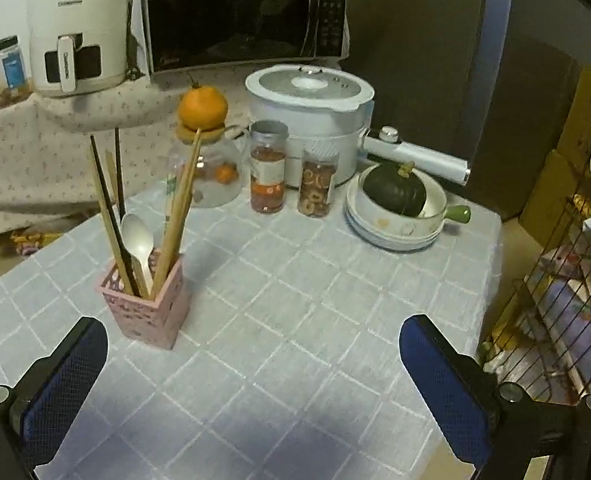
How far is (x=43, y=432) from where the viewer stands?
5.9 cm

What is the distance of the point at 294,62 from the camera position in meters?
0.734

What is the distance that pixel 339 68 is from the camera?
0.890 m

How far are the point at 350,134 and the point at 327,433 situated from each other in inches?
18.09

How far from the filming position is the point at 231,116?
0.785m

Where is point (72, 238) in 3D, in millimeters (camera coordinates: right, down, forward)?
(-365, 1, 496)

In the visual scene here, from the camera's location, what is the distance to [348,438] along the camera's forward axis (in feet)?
1.075

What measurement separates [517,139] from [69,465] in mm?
1079

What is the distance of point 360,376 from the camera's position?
1.266 ft

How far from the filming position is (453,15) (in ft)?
1.987

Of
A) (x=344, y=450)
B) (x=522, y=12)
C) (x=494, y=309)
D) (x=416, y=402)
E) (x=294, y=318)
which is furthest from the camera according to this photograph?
(x=494, y=309)

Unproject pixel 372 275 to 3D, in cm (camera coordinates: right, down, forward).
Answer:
(11.4, 5.2, 50.6)

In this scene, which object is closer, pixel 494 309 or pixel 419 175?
pixel 419 175

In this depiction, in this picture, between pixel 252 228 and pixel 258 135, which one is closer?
pixel 258 135

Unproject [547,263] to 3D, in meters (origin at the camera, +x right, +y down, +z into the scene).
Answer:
(0.436, 0.047, 0.488)

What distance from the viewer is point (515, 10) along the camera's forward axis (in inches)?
19.11

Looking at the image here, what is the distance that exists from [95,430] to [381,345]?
0.350 m

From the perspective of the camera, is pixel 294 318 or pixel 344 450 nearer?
pixel 344 450

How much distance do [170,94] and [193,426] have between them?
0.648m

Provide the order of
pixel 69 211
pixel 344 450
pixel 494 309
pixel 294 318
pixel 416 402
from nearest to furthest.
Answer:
pixel 344 450 → pixel 416 402 → pixel 294 318 → pixel 69 211 → pixel 494 309

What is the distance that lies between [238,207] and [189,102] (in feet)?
0.644

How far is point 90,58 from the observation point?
56.4 cm

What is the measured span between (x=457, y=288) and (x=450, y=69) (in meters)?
0.503
